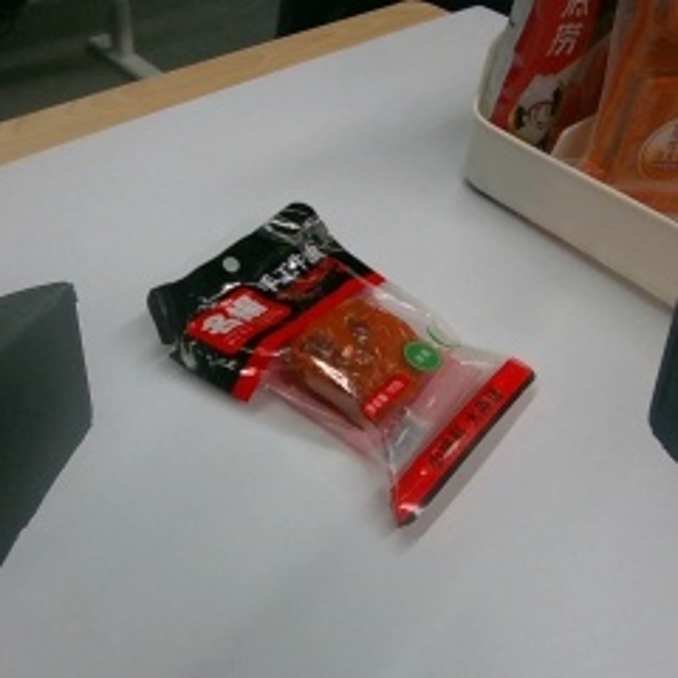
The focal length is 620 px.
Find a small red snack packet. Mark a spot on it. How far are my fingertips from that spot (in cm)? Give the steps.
Where the fingertips would meet: pixel (357, 312), depth ≈ 10.8 cm
Small red snack packet: pixel (283, 317), depth ≈ 28.4 cm
Ahead = object depth − fingertip depth = 28.4 − 10.8 = 17.6 cm
Right of the fingertips ≈ -2.6 cm
Down from the fingertips ≈ -0.5 cm
Distance = √(ahead² + right² + down²) = √(17.6² + (-2.6)² + (-0.5)²) = 17.8 cm
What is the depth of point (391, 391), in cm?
25.3
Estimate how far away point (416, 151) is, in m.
0.427
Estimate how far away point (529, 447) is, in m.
0.271
